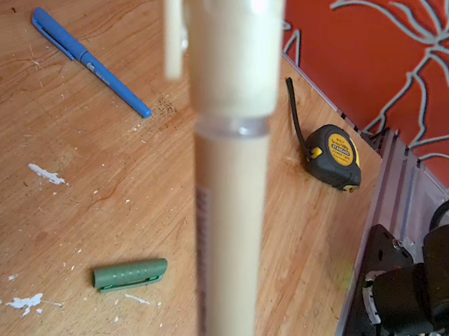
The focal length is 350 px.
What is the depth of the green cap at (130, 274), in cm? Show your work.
True size ≈ 5.7 cm
Opposite edges: (92, 281), (167, 268)
Size in pixels = √((167 - 92)² + (281 - 268)²) = 76 px
Depth = focal length × true size / size in pixels = 350 × 5.7 / 76 = 26.2 cm
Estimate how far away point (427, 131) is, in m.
0.571
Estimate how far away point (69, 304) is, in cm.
24.2
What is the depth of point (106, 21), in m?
0.375
